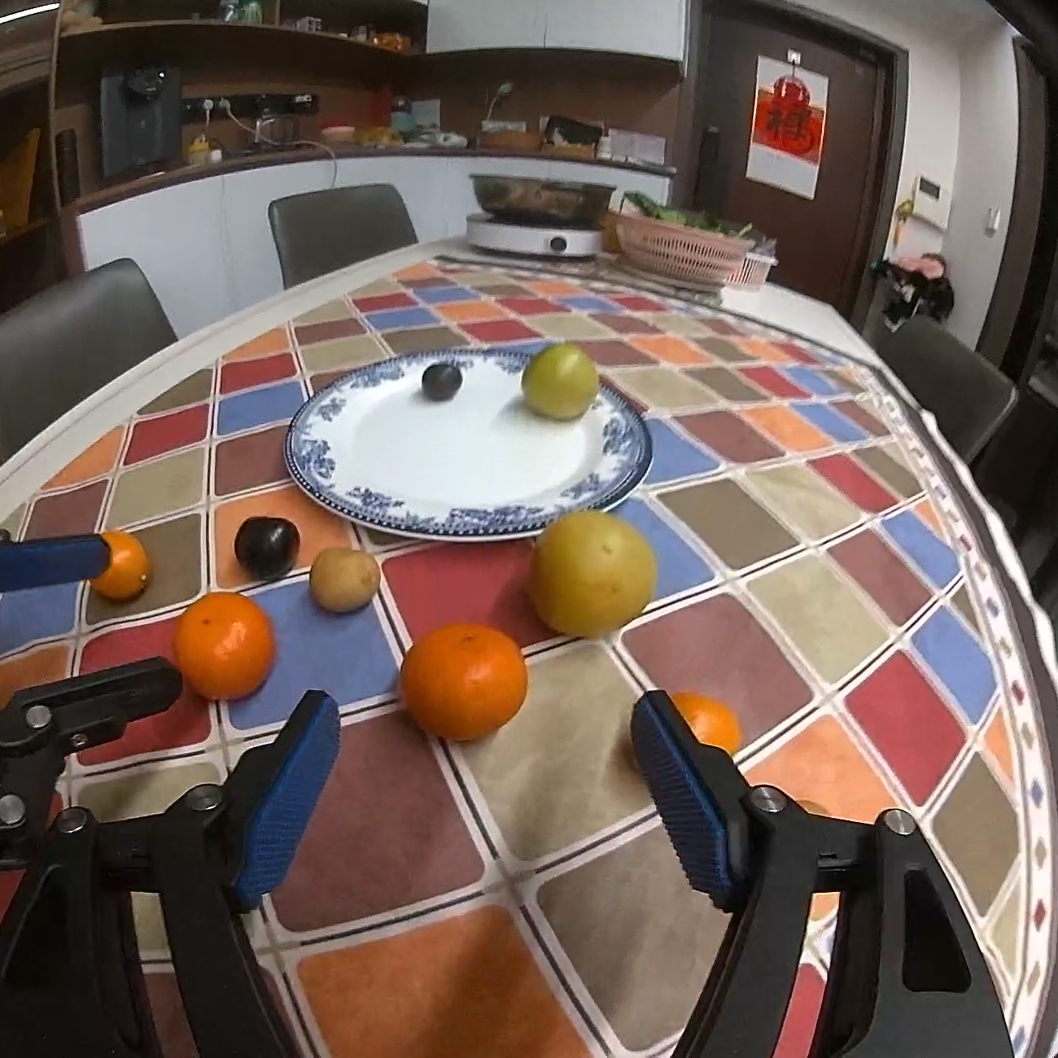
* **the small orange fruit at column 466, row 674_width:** 40 mm
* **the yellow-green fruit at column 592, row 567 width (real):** 45 mm
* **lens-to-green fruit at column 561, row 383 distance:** 290 mm
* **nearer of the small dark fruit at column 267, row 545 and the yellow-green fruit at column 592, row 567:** the yellow-green fruit
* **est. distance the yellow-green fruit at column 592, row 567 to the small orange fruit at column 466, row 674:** 57 mm
